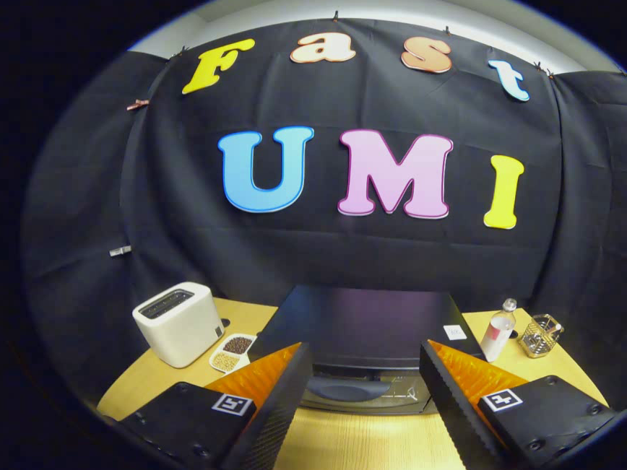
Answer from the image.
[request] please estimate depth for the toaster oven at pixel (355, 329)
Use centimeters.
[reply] 31.6 centimeters
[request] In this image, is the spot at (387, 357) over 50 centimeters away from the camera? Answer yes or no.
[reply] no
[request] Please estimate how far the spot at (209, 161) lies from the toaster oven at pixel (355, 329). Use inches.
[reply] 34.6 inches
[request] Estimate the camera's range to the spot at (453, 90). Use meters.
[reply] 0.622 meters
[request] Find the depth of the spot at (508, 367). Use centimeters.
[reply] 30.5 centimeters
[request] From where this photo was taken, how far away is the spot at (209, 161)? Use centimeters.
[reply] 85.0 centimeters
